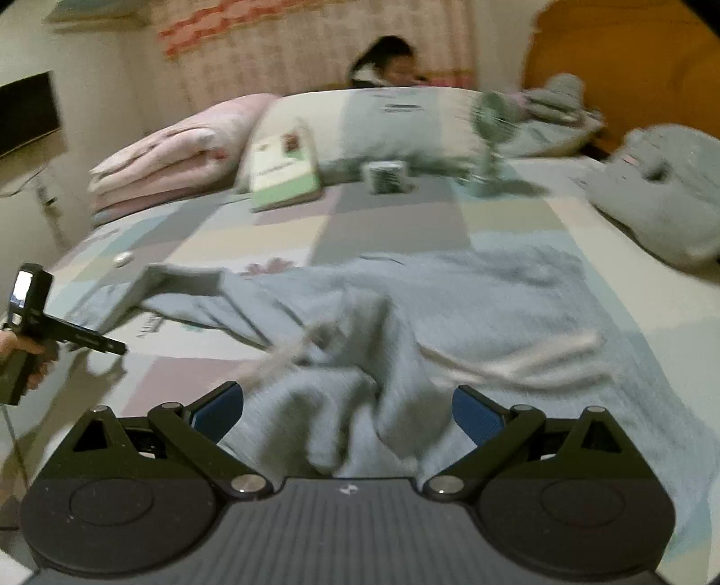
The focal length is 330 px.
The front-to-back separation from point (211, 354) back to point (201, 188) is 64.4cm.
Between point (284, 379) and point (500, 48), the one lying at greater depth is point (500, 48).
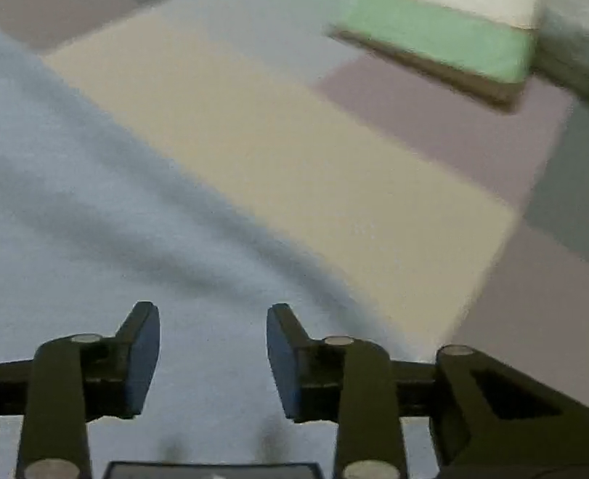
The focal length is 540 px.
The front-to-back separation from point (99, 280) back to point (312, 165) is 7.3cm.
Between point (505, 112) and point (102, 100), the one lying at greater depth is point (505, 112).
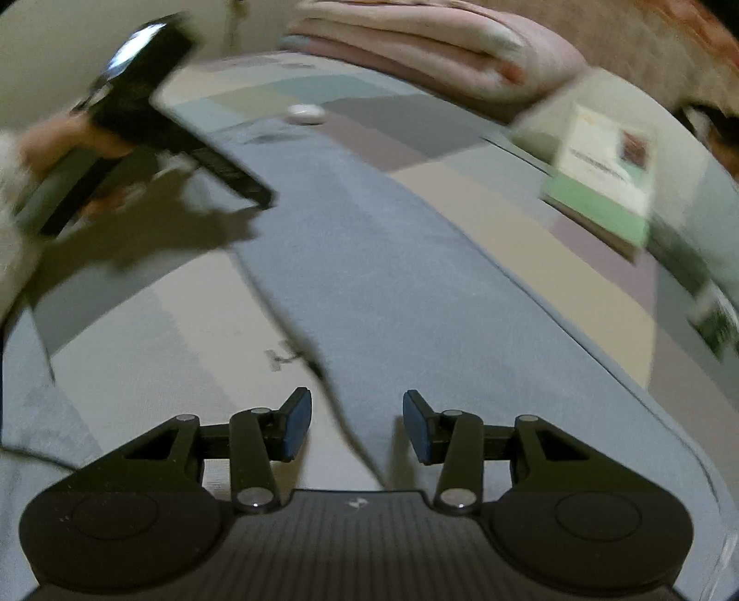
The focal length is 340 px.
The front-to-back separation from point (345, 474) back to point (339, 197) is 13.6cm.
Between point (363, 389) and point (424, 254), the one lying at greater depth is point (424, 254).
